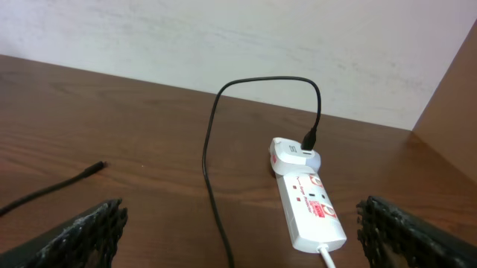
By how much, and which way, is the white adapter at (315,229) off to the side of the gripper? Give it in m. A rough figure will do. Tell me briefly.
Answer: About 0.09 m to the right.
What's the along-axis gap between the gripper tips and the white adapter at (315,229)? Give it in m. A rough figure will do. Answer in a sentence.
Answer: That'd be 0.14 m.
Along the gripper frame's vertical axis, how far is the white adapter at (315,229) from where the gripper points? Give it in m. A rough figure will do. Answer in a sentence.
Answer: Nudge it 0.15 m down.
